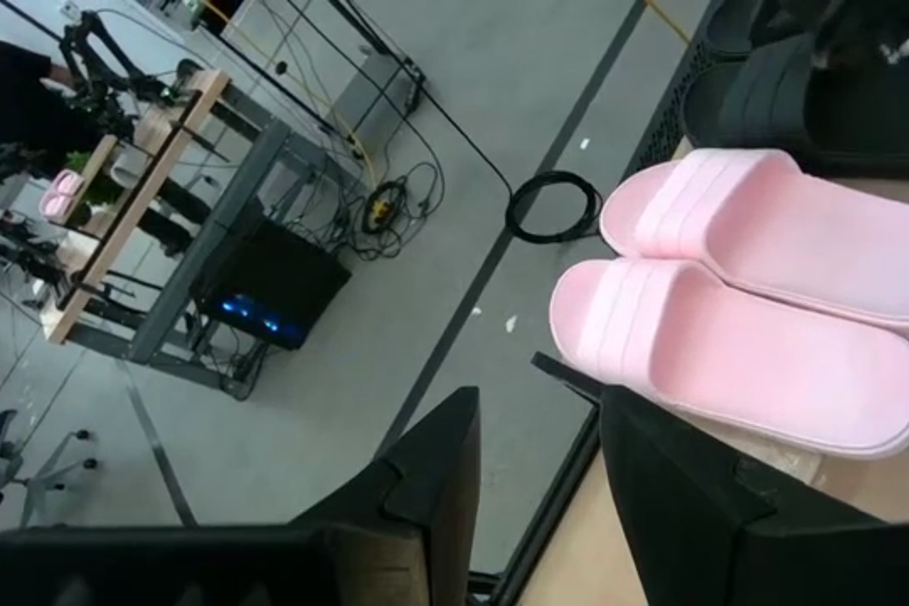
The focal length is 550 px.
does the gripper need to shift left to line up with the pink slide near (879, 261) no
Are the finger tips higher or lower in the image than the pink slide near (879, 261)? lower
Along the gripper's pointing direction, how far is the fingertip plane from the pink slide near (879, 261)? ~0.209 m
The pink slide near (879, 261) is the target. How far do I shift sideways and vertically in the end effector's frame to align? right: 0.219 m and down: 0.026 m
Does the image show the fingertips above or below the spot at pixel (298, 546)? above
